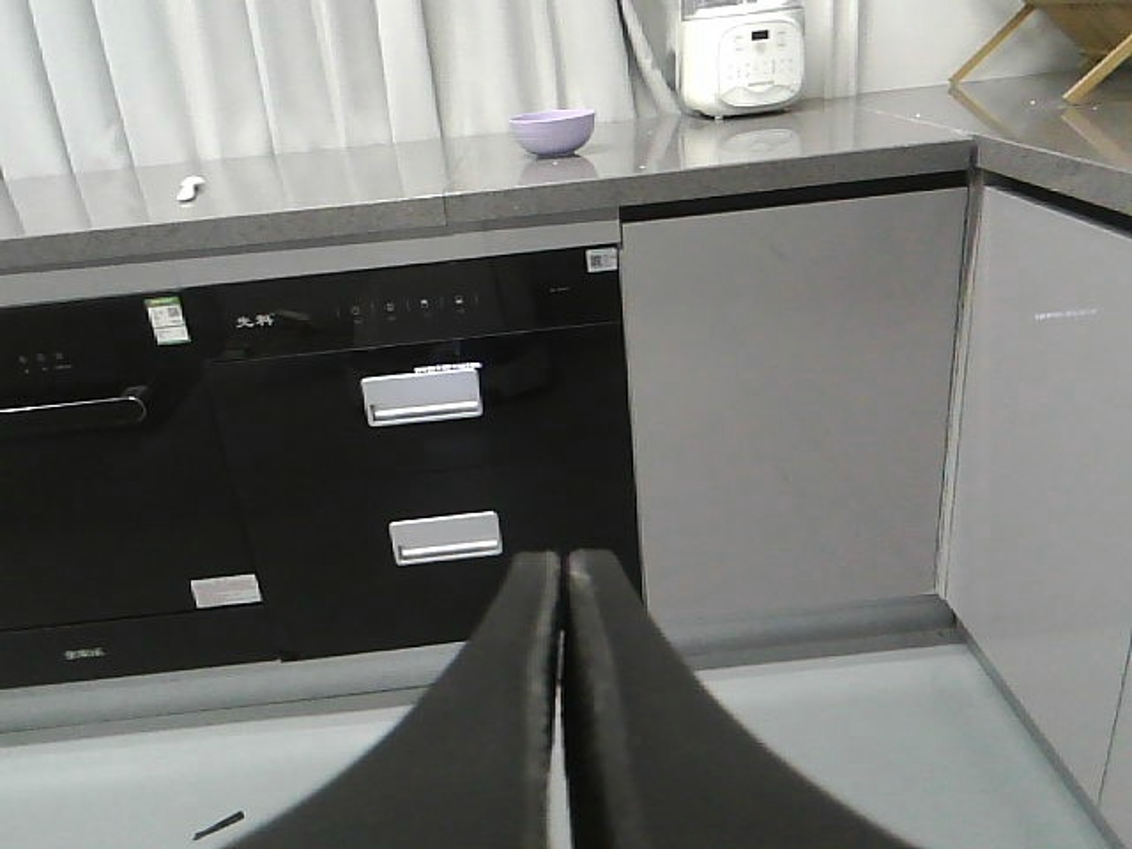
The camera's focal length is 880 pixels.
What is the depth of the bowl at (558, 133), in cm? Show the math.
Actual size ≈ 11.8 cm
Opposite edges: (514, 136), (593, 131)
Size in the image = √((593 − 514)² + (136 − 131)²) = 79 px
Depth = focal length × actual size ÷ size in the image = 880 × 11.8 ÷ 79 = 131.4 cm
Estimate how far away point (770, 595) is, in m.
1.416
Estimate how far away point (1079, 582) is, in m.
1.007
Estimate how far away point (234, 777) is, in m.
1.358
